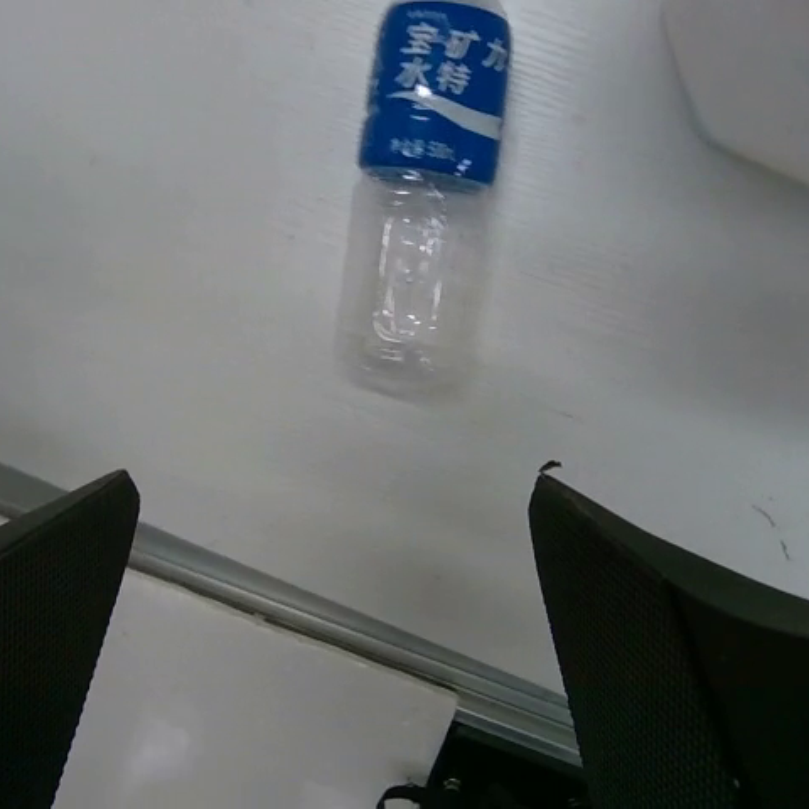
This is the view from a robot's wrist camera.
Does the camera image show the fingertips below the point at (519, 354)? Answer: Yes.
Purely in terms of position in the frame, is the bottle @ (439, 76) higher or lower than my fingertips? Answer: In the frame, the bottle @ (439, 76) appears higher than the fingertips.
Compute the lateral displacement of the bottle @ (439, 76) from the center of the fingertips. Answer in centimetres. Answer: Around 3.8 cm to the right.
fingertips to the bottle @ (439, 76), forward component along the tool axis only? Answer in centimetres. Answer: That'd be 20.1 cm.
